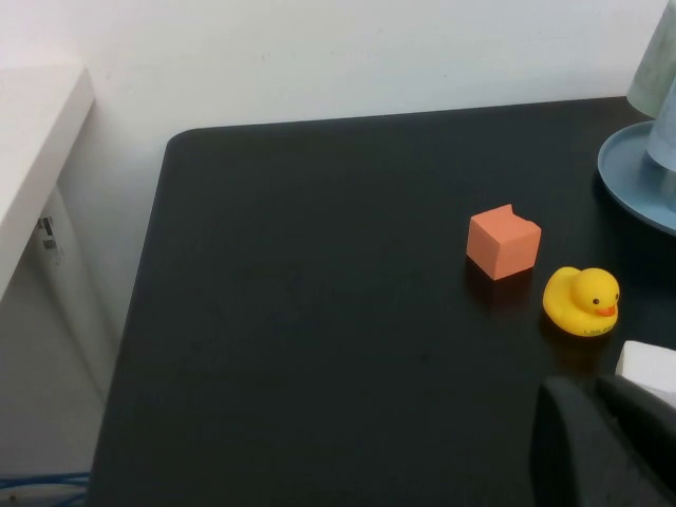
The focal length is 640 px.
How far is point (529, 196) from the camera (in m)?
0.580
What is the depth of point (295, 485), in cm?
37.0
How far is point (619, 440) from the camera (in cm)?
9.0
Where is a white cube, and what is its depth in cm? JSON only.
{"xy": [650, 371], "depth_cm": 41.1}
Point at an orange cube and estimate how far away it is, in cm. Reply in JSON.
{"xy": [504, 243], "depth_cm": 48.6}
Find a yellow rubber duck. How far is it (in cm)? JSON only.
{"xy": [580, 301], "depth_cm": 45.2}
